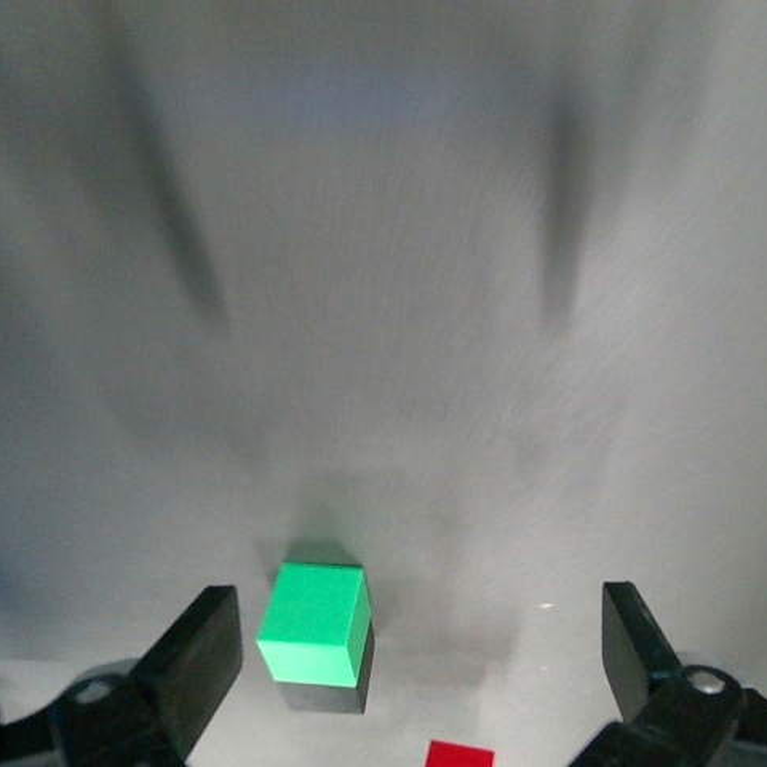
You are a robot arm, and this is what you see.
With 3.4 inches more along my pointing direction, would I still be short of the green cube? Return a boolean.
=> False
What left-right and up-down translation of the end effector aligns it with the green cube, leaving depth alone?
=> Left 2 inches; down 1 inch
